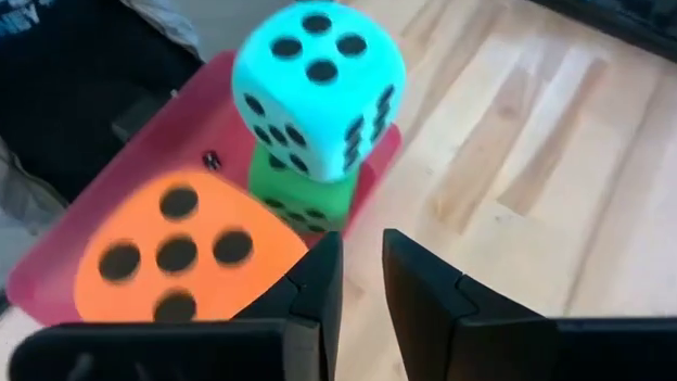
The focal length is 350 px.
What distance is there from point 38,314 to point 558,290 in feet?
1.291

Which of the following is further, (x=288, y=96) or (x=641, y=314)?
(x=641, y=314)

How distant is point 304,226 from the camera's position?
0.286 m

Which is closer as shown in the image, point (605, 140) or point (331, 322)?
point (331, 322)

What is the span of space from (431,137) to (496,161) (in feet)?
0.222

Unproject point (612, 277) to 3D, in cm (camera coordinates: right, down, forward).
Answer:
(23.8, 7.5, 30.6)

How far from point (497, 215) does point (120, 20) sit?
2.327 ft

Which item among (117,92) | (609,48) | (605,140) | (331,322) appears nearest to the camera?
(331,322)

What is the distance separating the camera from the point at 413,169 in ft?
1.133

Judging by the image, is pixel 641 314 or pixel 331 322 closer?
pixel 331 322

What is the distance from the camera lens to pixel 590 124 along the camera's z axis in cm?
37.1

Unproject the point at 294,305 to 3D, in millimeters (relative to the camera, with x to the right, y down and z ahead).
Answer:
(-8, 20, 62)

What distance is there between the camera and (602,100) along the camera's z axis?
38.4 centimetres

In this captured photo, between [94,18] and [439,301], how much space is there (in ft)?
2.525

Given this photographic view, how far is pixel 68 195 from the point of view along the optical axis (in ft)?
2.114

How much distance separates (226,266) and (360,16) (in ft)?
0.515

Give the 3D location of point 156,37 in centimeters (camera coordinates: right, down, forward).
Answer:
(-35.3, -29.7, 67.7)

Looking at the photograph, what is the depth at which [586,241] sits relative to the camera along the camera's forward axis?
1.045 ft

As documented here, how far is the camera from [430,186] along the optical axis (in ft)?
1.111

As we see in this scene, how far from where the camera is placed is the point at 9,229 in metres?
0.684

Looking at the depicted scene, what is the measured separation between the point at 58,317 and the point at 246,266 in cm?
19.6

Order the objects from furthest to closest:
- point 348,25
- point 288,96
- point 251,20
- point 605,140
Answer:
point 251,20 > point 605,140 > point 348,25 > point 288,96

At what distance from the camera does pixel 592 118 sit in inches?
14.71
